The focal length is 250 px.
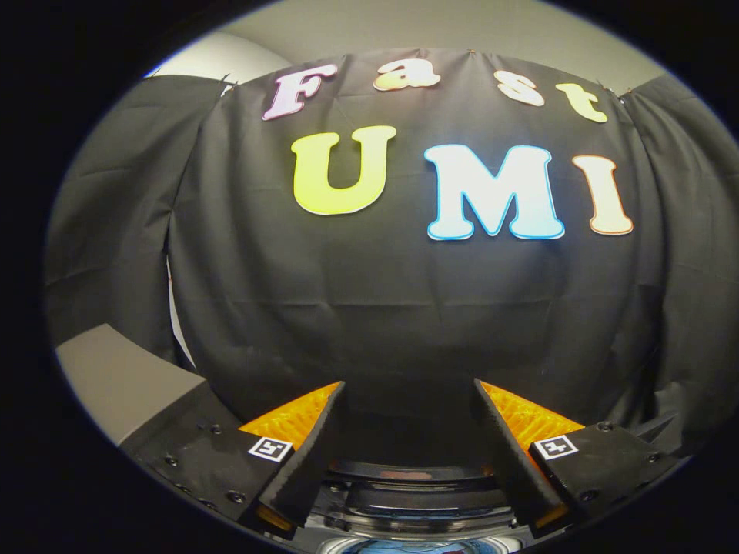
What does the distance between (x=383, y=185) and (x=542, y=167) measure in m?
0.453

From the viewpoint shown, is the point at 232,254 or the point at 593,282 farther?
the point at 232,254

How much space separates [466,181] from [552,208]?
9.83 inches

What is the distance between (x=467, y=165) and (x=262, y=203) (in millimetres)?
609

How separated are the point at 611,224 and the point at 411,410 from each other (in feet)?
2.934

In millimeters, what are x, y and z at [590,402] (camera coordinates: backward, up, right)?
(-499, -494, 725)

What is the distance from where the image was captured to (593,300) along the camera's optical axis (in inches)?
19.42

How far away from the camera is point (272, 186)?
70.8 centimetres

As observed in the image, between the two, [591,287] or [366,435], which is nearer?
[591,287]

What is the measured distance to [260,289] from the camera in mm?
731

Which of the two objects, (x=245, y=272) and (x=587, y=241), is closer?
(x=587, y=241)

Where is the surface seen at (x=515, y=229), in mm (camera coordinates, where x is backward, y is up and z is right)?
(-551, 144, 363)

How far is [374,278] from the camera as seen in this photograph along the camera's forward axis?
2.183 ft

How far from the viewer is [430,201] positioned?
0.610 m

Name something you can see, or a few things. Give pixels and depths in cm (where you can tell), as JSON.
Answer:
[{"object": "black cloth wall", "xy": [407, 308], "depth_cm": 64.4}, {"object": "washing machine", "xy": [415, 492]}]

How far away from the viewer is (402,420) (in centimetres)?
67.2

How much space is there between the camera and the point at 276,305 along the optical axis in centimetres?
72.9

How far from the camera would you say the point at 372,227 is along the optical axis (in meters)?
0.659
